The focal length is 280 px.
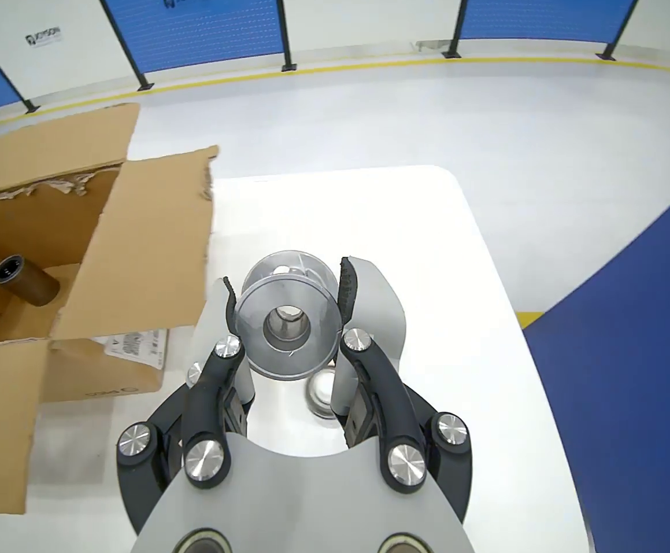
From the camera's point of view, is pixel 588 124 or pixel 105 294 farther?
pixel 588 124

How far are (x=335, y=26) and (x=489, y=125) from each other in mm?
1584

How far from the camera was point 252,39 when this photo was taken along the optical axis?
2.28 metres

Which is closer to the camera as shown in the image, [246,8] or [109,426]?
[109,426]

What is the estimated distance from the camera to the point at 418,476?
5.7cm

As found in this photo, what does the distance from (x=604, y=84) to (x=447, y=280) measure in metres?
3.20

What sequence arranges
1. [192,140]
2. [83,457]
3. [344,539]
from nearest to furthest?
[344,539]
[83,457]
[192,140]

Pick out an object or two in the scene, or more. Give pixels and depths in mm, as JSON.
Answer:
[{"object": "silver metal spool", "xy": [287, 324], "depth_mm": 117}, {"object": "cylinder", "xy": [22, 277], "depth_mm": 352}, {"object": "can", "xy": [320, 395], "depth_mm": 302}]

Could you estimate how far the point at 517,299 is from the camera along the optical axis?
1.08 m

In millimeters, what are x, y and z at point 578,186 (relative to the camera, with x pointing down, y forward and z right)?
(-478, 1459, 1306)

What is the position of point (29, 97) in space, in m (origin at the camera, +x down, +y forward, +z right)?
(-1.841, 2.443, -3.136)

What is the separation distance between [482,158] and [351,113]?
3.163ft

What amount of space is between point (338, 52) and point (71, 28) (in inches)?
92.26

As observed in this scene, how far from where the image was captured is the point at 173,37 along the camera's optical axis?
221.7 cm

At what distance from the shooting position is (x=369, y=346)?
0.287ft

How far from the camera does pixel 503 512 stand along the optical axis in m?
0.25

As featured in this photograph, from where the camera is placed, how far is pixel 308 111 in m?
2.02

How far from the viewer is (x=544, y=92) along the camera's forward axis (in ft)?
6.79
